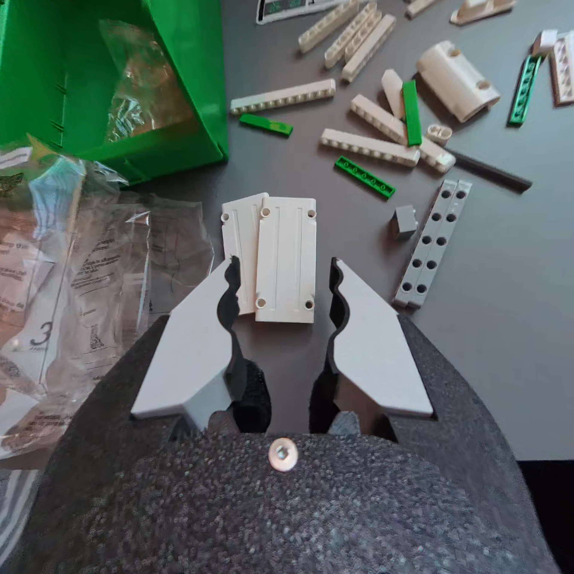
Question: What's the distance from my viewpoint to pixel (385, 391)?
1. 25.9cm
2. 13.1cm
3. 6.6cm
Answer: 3

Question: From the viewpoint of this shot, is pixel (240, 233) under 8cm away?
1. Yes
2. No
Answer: 2

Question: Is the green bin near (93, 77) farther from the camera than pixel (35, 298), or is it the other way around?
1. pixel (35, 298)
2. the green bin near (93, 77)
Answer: 2

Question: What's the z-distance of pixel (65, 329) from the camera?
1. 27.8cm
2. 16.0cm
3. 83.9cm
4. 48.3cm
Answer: 2

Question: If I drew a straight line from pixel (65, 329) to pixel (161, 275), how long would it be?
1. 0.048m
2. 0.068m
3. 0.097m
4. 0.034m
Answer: 2

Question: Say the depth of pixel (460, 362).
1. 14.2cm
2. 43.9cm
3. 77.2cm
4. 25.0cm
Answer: 1

